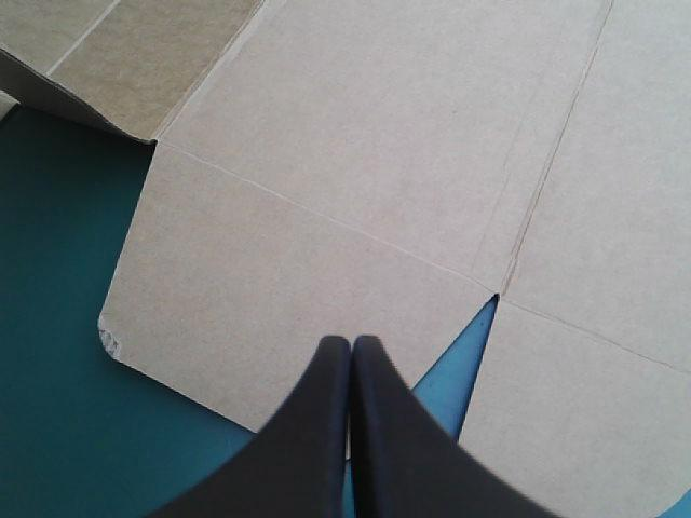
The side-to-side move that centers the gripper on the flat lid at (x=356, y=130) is 5 mm right.
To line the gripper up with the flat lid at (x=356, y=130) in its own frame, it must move 25 mm up.
